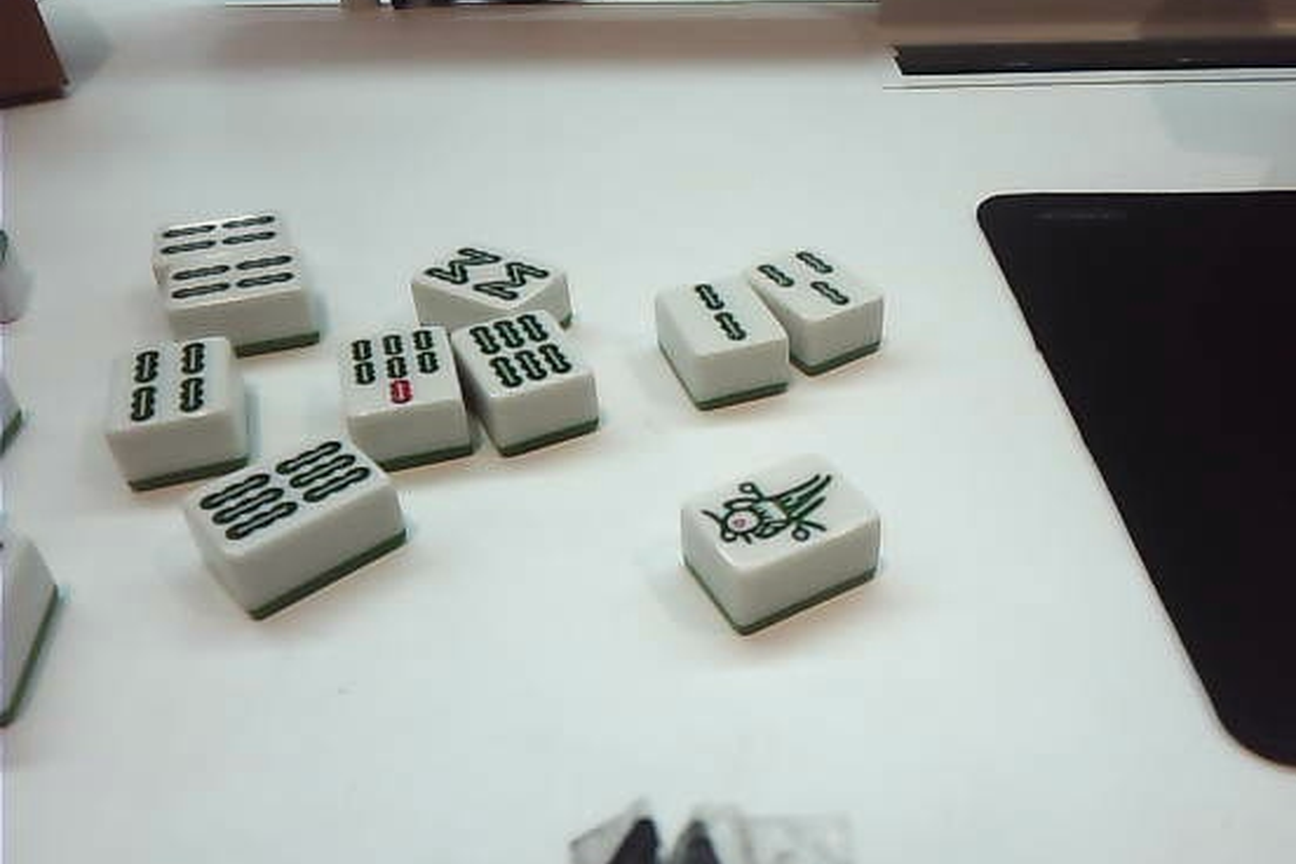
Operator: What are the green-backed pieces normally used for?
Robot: Playing mahjong.
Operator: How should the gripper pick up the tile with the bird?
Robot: Grip it gently by opposite sides.
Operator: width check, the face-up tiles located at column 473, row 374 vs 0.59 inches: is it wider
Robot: yes
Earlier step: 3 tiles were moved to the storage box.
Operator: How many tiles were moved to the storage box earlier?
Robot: 3 tiles.
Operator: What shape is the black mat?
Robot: It looks like a rectangle with rounded corners, partly out of view.
